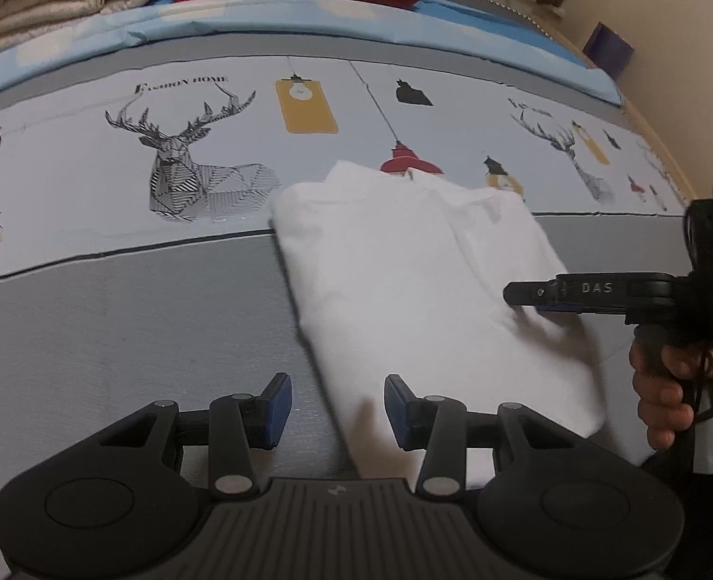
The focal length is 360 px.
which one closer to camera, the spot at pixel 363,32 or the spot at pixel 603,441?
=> The spot at pixel 603,441.
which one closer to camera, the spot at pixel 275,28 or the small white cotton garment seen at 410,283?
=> The small white cotton garment seen at 410,283.
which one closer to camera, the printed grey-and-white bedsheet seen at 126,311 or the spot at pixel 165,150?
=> The printed grey-and-white bedsheet seen at 126,311.
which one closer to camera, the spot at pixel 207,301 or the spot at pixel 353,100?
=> The spot at pixel 207,301.
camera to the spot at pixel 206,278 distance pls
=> 0.266 m.
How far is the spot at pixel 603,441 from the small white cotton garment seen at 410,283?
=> 0.297 m.
